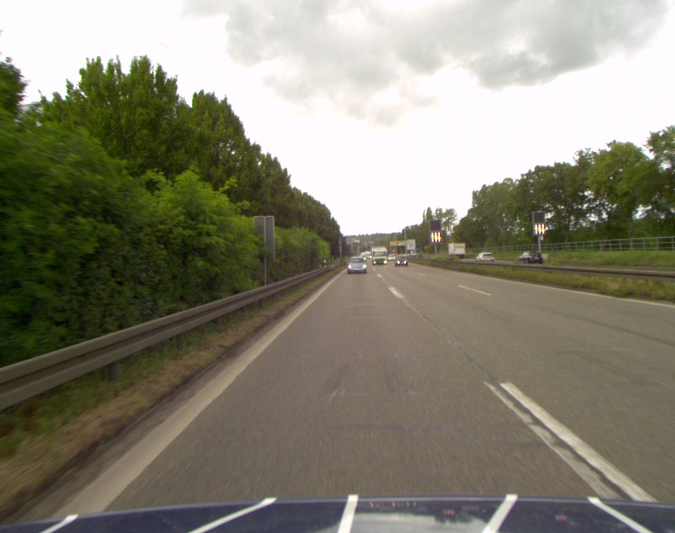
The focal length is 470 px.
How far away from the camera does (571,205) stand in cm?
6727

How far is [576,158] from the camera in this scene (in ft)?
196

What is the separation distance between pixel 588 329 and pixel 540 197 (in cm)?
6243

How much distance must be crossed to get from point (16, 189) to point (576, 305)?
13512 mm

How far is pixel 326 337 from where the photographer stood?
9879 mm

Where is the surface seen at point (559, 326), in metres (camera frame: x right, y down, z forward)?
(4.74, 1.29, 9.81)

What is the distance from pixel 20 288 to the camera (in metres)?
4.80

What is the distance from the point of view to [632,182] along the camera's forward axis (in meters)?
43.2

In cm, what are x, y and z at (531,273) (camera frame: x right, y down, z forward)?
(1003, 37, 2378)

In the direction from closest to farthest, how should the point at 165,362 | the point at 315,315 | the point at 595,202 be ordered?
the point at 165,362
the point at 315,315
the point at 595,202

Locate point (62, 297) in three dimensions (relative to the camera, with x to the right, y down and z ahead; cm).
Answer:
(-308, 35, 539)

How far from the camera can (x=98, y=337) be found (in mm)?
6435

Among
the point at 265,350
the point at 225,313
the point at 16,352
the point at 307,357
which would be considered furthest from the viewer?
the point at 225,313

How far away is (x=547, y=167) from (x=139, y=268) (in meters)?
69.4

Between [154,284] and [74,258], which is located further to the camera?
[154,284]

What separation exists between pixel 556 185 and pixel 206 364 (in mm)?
68575

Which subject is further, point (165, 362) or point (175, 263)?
point (175, 263)

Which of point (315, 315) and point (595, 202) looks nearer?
point (315, 315)

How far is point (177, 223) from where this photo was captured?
9.31 metres

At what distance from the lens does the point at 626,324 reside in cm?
975

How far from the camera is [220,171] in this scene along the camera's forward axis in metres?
30.5

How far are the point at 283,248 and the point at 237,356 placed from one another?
40.4 ft

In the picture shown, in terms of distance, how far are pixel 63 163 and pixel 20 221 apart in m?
1.38
